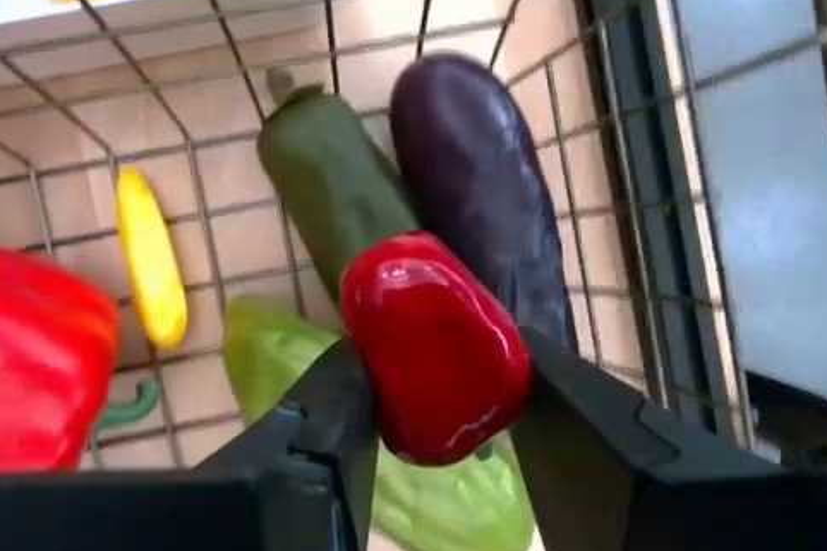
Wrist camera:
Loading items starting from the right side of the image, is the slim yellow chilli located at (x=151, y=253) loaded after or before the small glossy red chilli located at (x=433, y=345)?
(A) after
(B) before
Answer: (A) after
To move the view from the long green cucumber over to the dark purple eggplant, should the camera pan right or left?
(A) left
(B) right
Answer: (B) right
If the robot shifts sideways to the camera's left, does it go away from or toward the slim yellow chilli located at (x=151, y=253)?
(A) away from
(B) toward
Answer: (B) toward
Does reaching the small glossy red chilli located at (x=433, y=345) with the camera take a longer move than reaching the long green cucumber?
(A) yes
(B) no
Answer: (B) no
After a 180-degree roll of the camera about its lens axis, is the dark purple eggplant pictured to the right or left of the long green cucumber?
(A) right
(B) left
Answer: (B) left
